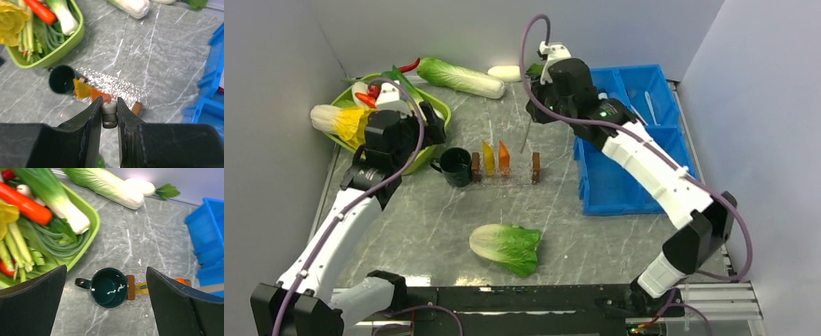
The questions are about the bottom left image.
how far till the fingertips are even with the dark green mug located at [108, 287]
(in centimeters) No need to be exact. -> Looks like 9 centimeters.
